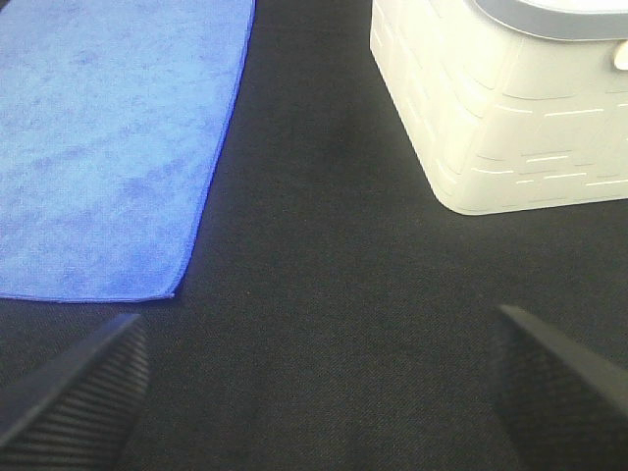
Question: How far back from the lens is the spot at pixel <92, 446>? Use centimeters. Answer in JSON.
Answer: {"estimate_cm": 9.1}

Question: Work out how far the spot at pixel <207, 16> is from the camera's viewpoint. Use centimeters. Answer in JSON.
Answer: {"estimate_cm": 64.9}

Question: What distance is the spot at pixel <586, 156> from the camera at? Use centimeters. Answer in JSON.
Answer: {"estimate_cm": 36.2}

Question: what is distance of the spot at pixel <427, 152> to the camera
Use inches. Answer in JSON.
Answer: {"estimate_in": 16.9}

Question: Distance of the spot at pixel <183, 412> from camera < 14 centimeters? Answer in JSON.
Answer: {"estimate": false}

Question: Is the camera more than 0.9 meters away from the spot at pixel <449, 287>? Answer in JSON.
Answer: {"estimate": false}

